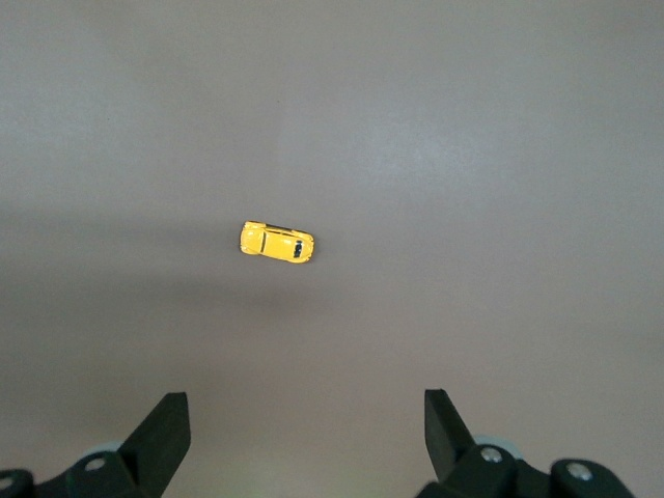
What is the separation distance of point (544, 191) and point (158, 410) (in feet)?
1.924

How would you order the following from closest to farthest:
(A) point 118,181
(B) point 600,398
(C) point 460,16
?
(C) point 460,16, (A) point 118,181, (B) point 600,398

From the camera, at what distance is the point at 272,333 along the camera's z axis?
619 millimetres

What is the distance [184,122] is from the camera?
1.874ft

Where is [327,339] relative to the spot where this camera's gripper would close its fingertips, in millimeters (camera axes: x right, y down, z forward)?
(0, 77, 455)

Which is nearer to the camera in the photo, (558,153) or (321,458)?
(558,153)

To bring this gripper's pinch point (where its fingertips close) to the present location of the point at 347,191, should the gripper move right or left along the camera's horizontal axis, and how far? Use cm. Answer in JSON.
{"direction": "right", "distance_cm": 2.9}

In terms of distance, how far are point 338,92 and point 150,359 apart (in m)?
0.495

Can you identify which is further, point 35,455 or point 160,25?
point 35,455

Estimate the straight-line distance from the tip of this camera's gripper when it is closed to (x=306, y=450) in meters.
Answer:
0.556

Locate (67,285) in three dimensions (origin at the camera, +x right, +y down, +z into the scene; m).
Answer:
(-0.410, 0.054, 0.612)

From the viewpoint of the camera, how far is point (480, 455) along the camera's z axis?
10.5 centimetres

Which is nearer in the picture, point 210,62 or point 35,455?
point 210,62

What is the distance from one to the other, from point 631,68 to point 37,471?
110.0 cm

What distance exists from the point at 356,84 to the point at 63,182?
17.74 inches

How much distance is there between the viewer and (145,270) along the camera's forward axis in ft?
1.990

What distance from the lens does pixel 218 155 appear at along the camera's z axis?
577mm

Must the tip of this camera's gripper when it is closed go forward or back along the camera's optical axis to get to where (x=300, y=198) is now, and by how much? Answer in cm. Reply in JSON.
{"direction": "forward", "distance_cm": 42.2}

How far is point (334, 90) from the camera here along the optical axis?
56.0 centimetres

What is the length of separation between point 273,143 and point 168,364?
14.92 inches

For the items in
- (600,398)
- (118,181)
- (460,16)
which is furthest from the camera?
(600,398)

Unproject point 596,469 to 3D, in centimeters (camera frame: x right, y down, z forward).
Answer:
(6.3, 5.3, 9.6)

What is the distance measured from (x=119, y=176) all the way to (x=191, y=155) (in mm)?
112

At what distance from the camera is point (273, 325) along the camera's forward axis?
2.024 ft

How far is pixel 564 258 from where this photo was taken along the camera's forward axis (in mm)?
591

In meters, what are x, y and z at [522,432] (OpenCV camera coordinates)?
(0.300, 0.290, 0.637)

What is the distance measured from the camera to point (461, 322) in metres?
0.610
